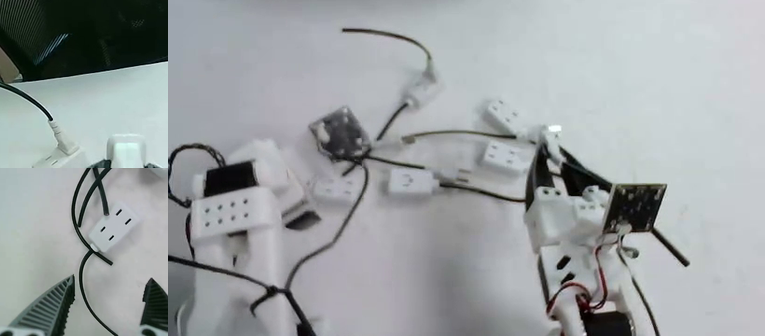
1. depth check: the surface at 66,113 vs the surface at 148,4, which is farther
The surface at 148,4
2. I'm checking: the surface at 70,106 further than 74 centimeters from the camera? Write 1 for yes and 0 for no.
0
3. Is the surface at 89,84 or the surface at 45,2 the nearer one?
The surface at 89,84
4. Need to know the nearer one: the surface at 124,78 or the surface at 42,8.
The surface at 124,78
5. how far is it the surface at 42,8 to the surface at 124,78
Use cm.
24.3 centimeters
